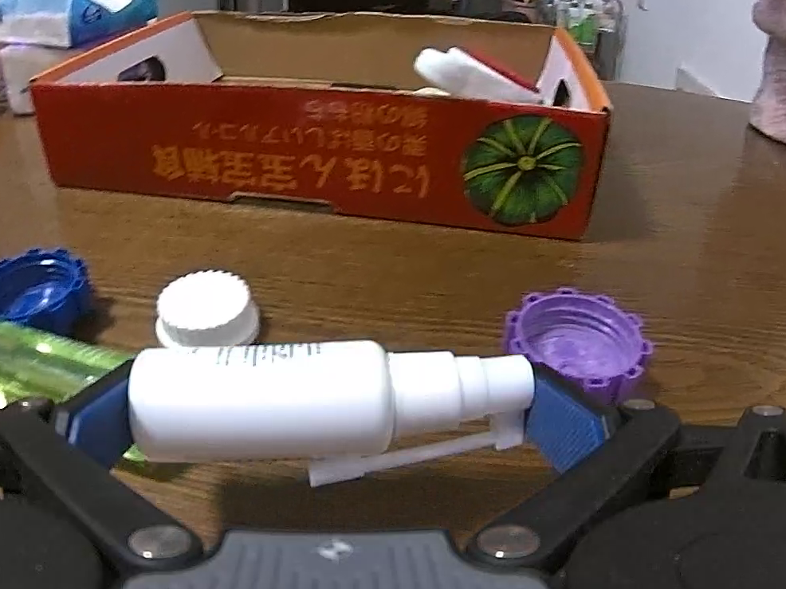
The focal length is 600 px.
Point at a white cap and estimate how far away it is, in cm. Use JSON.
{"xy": [209, 311], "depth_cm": 21.9}
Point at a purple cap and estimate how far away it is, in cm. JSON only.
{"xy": [579, 343], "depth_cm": 20.3}
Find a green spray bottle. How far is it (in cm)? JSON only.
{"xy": [17, 359], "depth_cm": 17.5}
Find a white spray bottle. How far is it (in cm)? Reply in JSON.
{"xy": [288, 406], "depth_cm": 11.2}
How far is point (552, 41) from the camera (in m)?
0.436
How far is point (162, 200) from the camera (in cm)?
33.2
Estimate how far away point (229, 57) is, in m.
0.517
